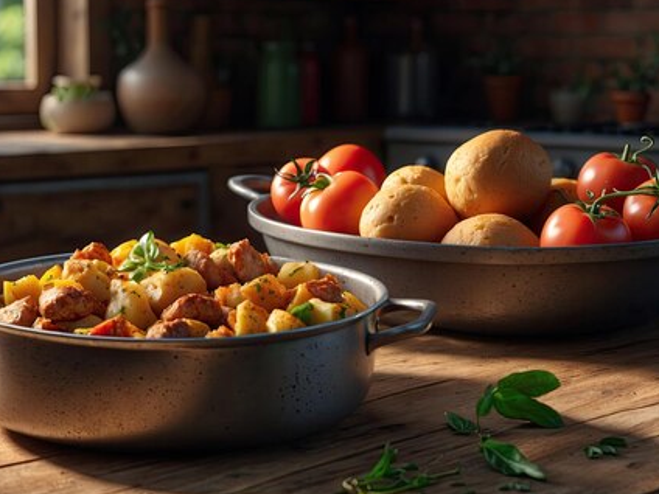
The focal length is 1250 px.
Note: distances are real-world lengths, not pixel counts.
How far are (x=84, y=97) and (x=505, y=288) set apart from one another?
7.91 ft

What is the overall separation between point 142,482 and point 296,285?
26cm

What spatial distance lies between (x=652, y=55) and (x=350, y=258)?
9.49 feet

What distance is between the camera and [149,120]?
3419 mm

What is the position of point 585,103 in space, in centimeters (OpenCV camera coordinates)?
(79, -45, 389)

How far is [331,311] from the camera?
897mm

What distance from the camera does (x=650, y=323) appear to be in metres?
1.29

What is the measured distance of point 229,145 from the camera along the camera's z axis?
125 inches

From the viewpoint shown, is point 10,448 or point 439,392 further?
point 439,392

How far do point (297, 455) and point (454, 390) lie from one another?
212 mm

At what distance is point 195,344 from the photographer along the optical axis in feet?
2.62

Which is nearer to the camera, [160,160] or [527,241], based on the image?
[527,241]

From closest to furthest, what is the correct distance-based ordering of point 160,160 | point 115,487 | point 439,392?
point 115,487, point 439,392, point 160,160

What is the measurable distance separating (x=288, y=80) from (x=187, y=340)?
3021mm

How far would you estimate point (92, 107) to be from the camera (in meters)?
3.35

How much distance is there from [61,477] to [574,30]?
3.48 meters

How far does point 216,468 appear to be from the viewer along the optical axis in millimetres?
828

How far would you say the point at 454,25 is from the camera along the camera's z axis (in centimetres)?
434

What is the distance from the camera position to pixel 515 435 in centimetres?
91

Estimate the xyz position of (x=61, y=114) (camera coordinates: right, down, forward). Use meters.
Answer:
(-0.72, -0.36, 3.34)

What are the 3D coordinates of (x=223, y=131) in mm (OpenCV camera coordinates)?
(-308, -335, 3598)

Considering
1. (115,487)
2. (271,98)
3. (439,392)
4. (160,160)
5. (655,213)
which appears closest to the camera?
(115,487)
